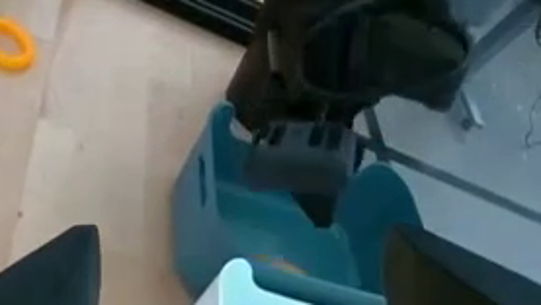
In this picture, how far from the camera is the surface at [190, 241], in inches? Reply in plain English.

The surface at [190, 241] appears at a camera distance of 17.3 in.

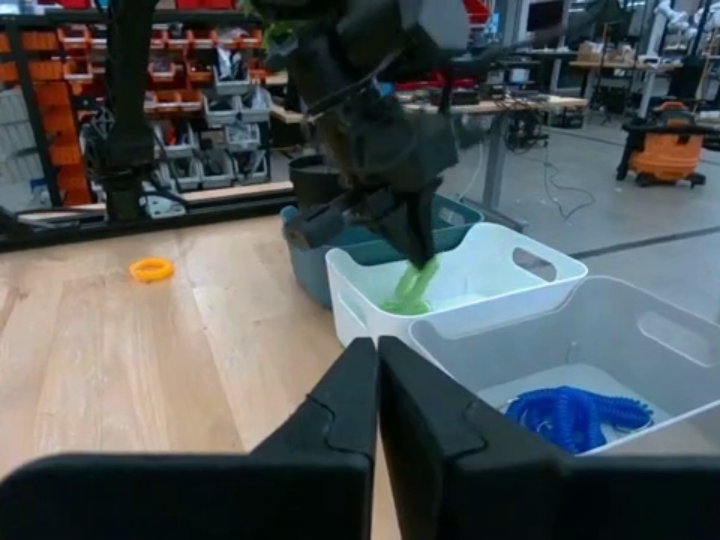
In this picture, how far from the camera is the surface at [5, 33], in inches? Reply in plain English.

The surface at [5, 33] appears at a camera distance of 85.1 in.

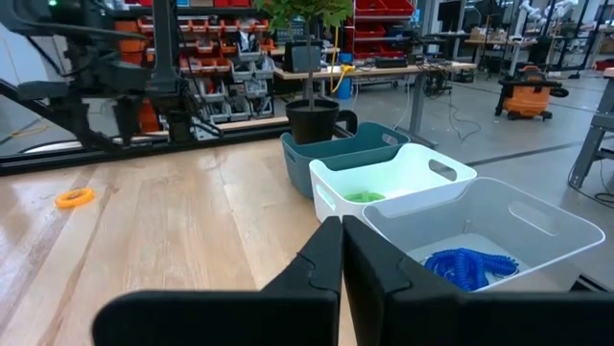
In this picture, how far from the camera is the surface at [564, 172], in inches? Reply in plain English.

The surface at [564, 172] appears at a camera distance of 95.3 in.

